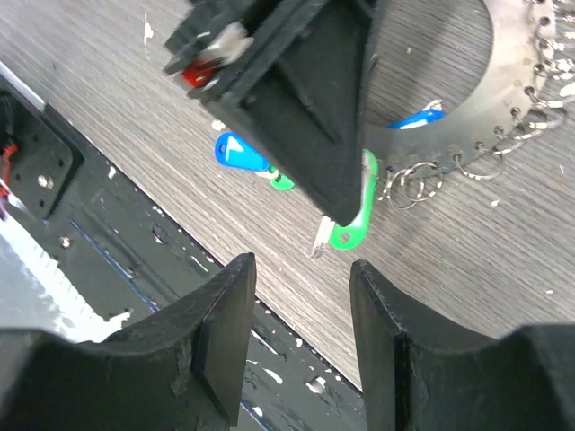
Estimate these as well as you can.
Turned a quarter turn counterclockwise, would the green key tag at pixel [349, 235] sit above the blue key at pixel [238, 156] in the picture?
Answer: yes
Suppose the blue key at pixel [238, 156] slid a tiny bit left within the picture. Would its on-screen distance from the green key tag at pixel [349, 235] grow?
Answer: yes
